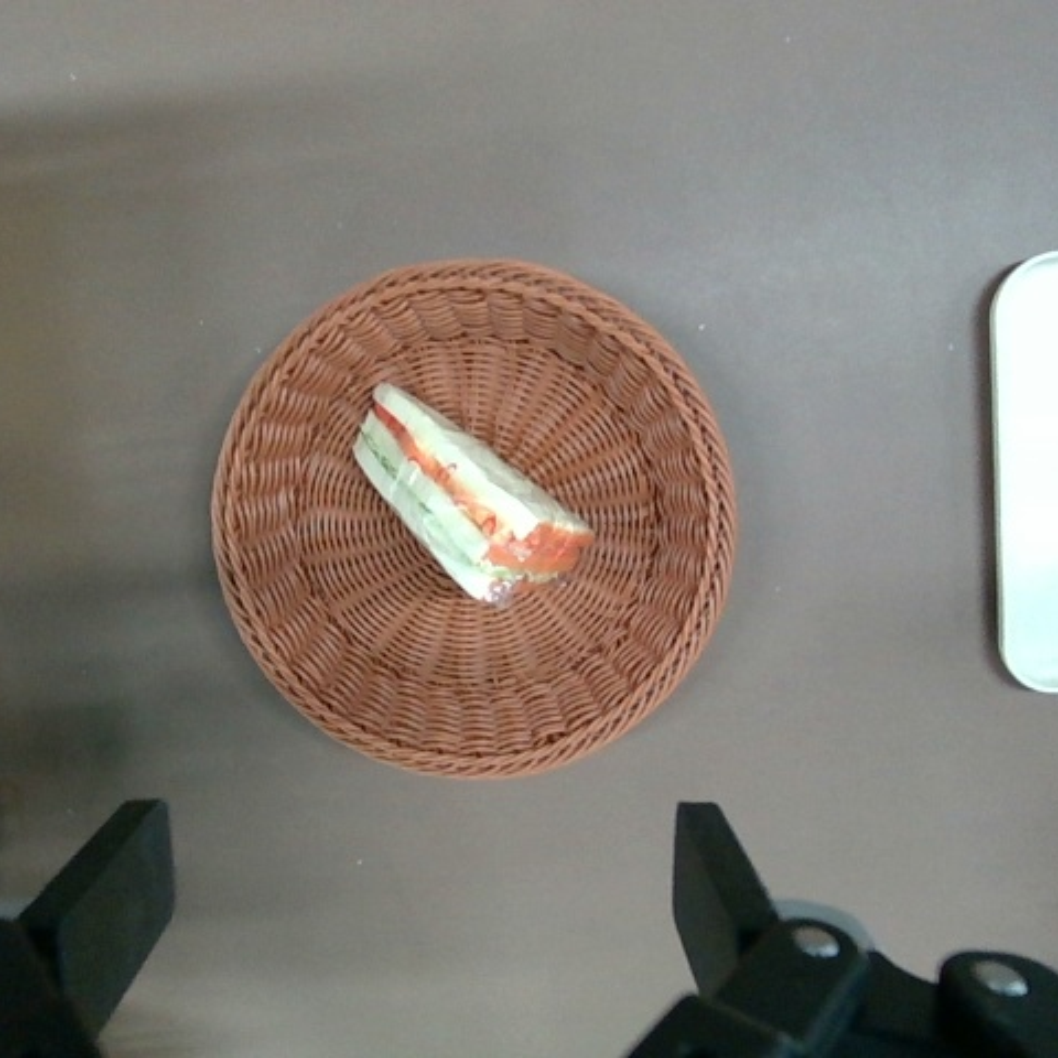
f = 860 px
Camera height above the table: 525 mm
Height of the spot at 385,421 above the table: 45 mm
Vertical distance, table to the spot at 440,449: 83 mm
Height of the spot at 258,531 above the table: 33 mm
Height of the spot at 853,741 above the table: 0 mm
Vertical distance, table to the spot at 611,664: 28 mm
